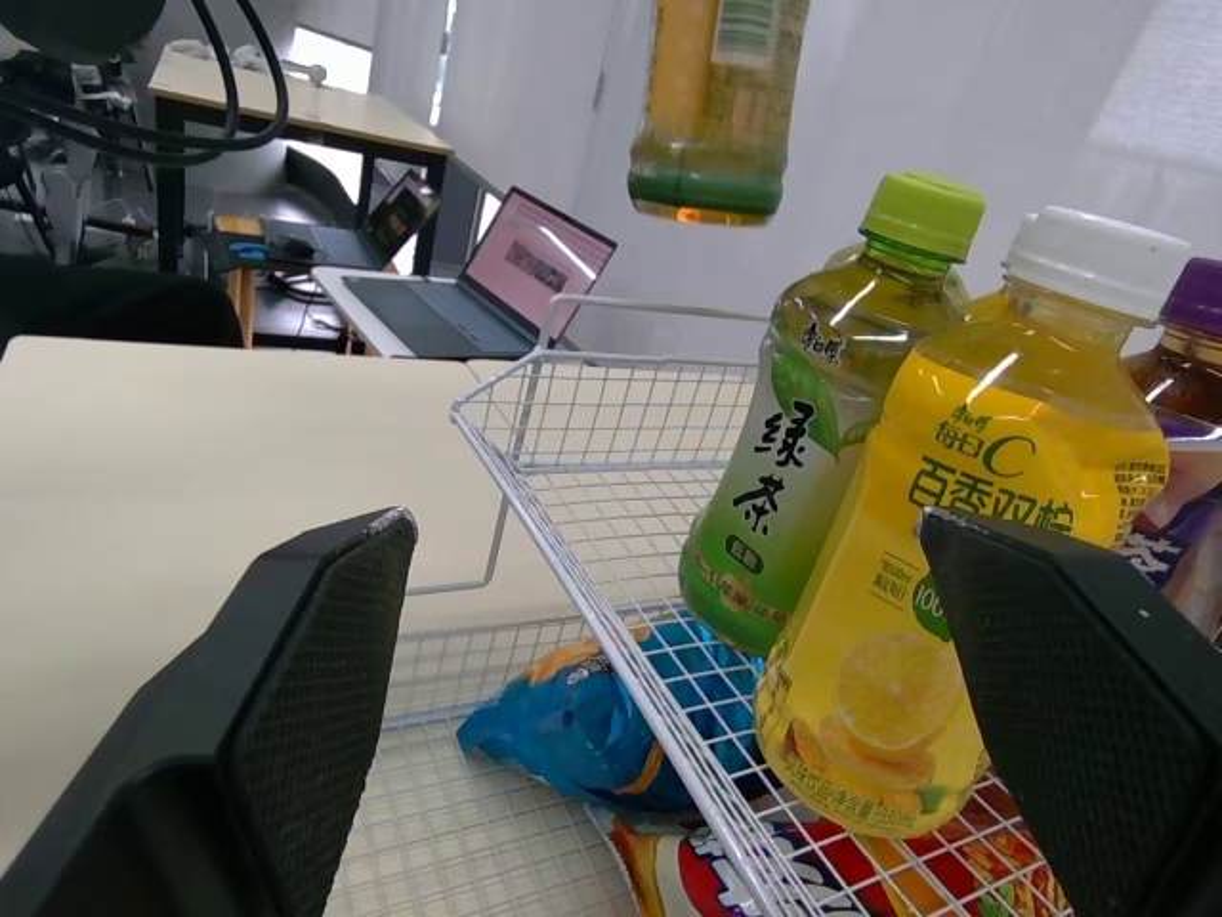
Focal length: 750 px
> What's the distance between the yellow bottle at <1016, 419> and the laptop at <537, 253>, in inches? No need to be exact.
47
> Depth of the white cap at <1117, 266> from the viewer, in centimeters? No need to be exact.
14
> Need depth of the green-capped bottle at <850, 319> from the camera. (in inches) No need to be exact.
8
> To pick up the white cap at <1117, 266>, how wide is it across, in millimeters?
15
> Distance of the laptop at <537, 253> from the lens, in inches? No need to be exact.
50
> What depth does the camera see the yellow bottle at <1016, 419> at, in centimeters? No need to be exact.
15
